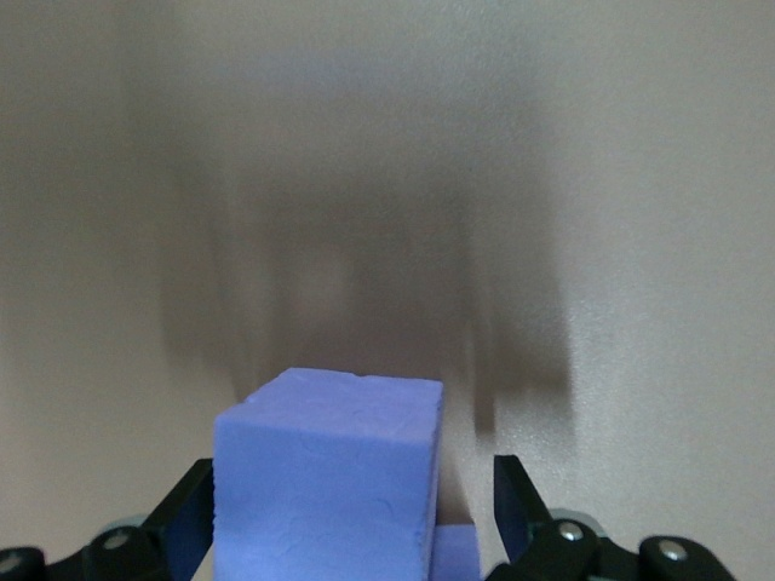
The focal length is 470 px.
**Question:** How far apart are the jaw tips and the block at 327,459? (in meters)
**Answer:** 0.053 metres

